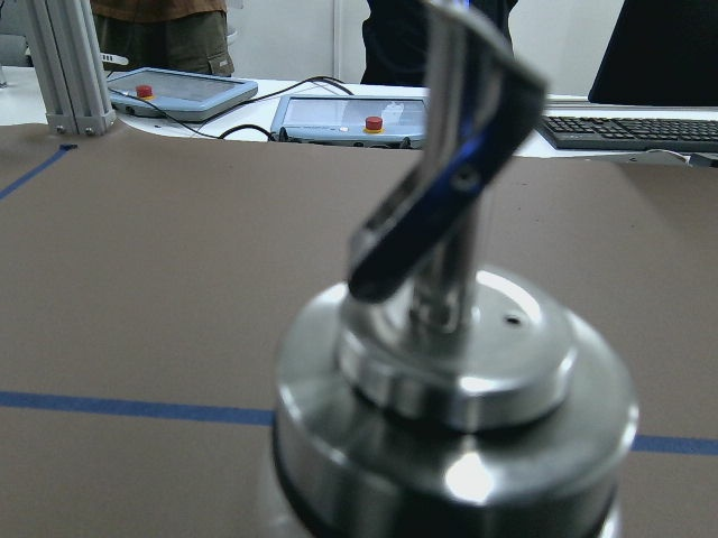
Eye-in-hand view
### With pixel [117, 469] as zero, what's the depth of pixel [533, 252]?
18 centimeters

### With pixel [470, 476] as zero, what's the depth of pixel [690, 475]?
12 centimeters

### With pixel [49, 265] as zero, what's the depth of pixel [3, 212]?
6 centimeters

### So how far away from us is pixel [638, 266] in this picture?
41 centimeters

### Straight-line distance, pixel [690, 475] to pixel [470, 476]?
19 centimeters

